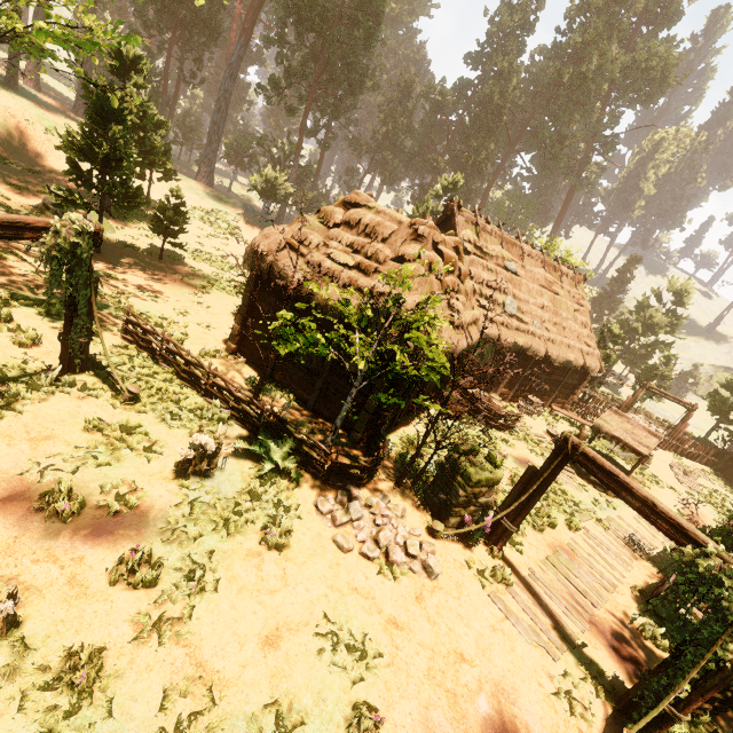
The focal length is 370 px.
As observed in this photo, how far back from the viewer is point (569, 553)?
34.1 feet

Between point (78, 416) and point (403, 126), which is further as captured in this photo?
point (403, 126)

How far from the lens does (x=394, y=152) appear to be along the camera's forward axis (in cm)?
5206

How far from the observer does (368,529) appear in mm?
7930

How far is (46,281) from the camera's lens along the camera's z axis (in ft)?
40.2

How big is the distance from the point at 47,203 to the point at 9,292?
33.1 feet

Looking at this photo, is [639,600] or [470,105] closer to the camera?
[639,600]

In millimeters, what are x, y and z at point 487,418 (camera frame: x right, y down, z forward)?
(5177, 2233, 15703)

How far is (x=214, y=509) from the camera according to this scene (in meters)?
7.03

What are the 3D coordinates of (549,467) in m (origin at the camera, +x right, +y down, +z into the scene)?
(4.05, 2.25, 8.12)

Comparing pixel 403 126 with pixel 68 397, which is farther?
pixel 403 126

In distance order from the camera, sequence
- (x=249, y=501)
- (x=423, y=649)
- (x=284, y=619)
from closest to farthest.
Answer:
(x=284, y=619), (x=423, y=649), (x=249, y=501)

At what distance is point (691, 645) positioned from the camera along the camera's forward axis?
19.7ft

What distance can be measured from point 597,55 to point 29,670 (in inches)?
2496

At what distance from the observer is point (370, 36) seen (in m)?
35.6

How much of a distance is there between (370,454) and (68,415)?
707 centimetres

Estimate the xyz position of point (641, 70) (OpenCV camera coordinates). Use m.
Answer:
(34.76, -37.36, 46.25)

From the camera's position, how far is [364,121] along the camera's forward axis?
220 ft

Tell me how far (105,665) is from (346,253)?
9.77 metres

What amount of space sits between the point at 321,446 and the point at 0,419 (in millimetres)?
6094

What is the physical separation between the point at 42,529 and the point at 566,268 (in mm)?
25506

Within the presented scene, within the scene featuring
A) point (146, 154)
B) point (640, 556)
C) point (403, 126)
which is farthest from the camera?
point (403, 126)

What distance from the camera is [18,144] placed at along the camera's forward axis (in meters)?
24.6
